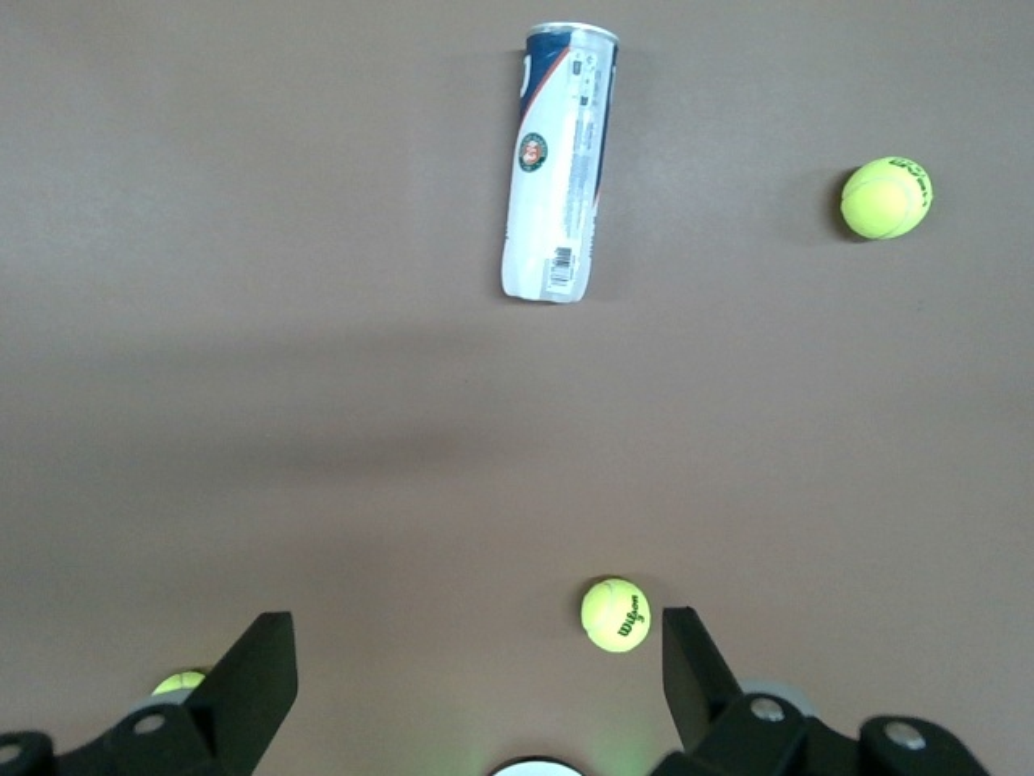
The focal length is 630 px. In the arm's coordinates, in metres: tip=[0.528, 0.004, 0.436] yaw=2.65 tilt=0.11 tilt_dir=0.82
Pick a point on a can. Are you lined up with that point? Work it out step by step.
Can: pixel (572, 57)
Going straight down, the gripper lands at: (517, 352)
Offset right in the image ≈ 0.047 m
Offset up in the image ≈ 0.237 m
Image right, in the arm's axes = (cos(yaw), sin(yaw)) = (cos(2.65), sin(2.65)) = (-0.882, 0.472)
Image up, in the arm's axes = (-sin(yaw), cos(yaw)) = (-0.472, -0.882)
Move = offset right × image right + offset up × image up = 0.047 × (-0.882, 0.472) + 0.237 × (-0.472, -0.882) = (-0.153, -0.187) m
Goal = tip + move = (0.528, 0.004) + (-0.153, -0.187) = (0.375, -0.183) m
Length of the move = √((-0.153)² + (-0.187)²) = 0.242 m
Lined up (within 0.02 m)? 0.242 ≥ 0.02, so no
